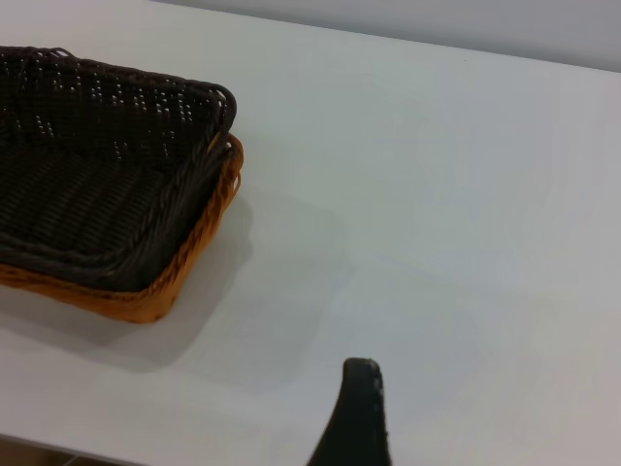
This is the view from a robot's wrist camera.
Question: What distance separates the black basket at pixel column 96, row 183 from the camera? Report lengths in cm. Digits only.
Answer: 59.2

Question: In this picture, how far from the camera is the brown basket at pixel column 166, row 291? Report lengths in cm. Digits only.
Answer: 47.5

